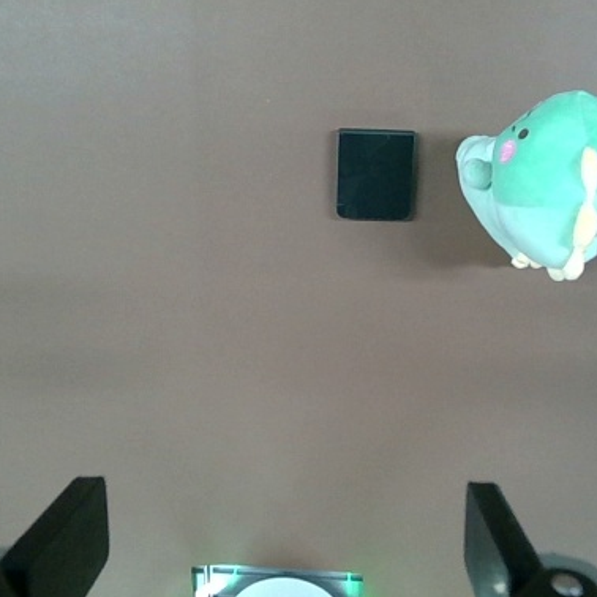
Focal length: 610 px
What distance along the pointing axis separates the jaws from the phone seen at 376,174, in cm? ~43.2 cm
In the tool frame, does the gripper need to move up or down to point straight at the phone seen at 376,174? up
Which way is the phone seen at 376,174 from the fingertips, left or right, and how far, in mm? 57 mm to the right
